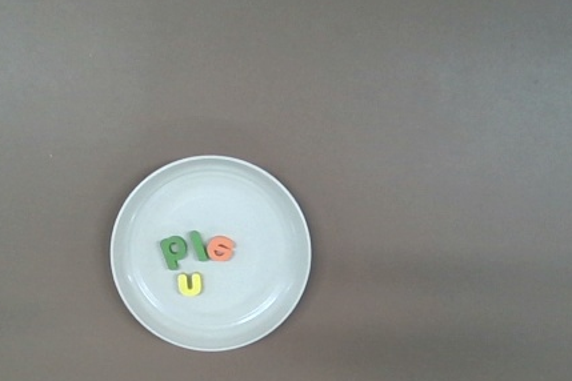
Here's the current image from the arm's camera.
What's the plate at <212, 241>'s width?
0.197 metres
In this picture, how far from the camera is the plate at <212, 241>?
0.522 metres
